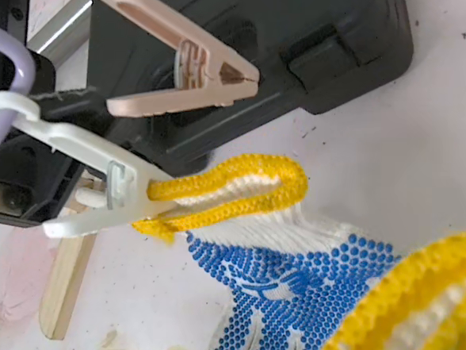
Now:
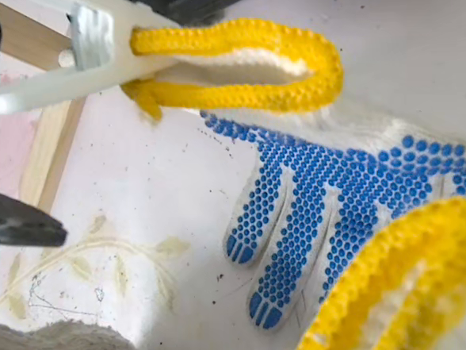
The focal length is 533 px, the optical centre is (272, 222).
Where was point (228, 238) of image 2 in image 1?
[223, 344]
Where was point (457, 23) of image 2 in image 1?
[398, 154]
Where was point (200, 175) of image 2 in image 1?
[198, 289]
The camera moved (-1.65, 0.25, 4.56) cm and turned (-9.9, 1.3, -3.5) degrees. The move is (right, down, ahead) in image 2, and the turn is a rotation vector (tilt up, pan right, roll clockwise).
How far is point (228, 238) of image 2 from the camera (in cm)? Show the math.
Match in image 1: (223, 344)
Lens distortion: small, but non-square pixels can throw off triangulation
Depth ≈ 29.4 cm
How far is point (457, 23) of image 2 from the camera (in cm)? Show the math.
Match in image 1: (398, 154)
Lens distortion: small, but non-square pixels can throw off triangulation
Depth ≈ 23.7 cm
